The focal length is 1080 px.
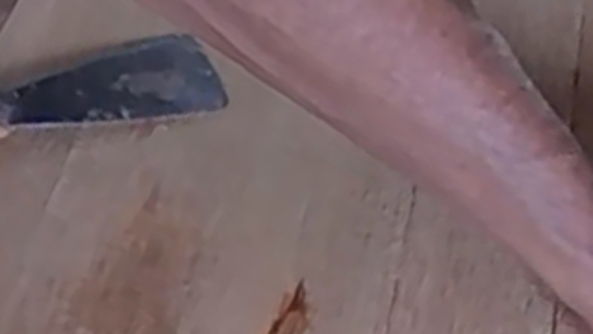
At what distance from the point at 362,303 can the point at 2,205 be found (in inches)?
5.57

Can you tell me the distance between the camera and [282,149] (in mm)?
435

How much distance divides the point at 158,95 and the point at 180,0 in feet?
0.45

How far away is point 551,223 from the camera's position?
0.34 meters

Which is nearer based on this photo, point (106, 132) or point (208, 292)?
point (208, 292)

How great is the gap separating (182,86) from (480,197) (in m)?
0.16

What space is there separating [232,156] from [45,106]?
77 millimetres

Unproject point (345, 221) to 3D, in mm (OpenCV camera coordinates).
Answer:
(19, 21, 410)

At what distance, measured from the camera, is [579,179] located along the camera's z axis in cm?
33.5

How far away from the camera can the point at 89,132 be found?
43.3 centimetres

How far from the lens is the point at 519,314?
1.253 feet

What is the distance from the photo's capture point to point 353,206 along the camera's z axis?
41.5 cm

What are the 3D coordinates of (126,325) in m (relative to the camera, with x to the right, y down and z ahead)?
(-0.059, 0.056, 0.382)

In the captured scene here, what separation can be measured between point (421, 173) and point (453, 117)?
2.7 cm

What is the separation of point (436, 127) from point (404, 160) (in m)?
0.02

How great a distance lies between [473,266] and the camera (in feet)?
1.30

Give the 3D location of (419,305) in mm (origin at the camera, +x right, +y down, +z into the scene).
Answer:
(44, 49, 383)

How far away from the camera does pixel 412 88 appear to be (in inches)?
12.39

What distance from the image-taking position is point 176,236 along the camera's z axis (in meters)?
0.40

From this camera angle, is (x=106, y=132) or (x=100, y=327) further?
(x=106, y=132)
